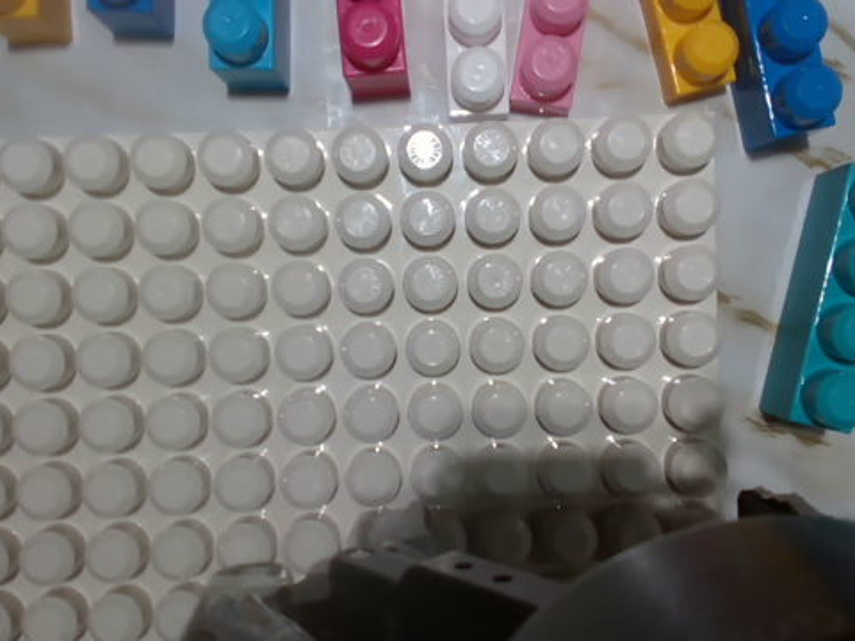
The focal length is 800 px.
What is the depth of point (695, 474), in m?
0.397
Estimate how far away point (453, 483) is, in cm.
39.8
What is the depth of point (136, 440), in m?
0.402
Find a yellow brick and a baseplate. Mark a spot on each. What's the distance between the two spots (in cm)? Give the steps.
Yellow brick: pixel (693, 38), depth ≈ 38.6 cm
Baseplate: pixel (672, 454), depth ≈ 39.8 cm
Gap in the image plane ≈ 20.1 cm
Depth gap = 39.8 − 38.6 = 1.2 cm
Distance = √(gap in the image plane² + depth gap²) = √(20.1² + 1.2²) = 20.1 cm
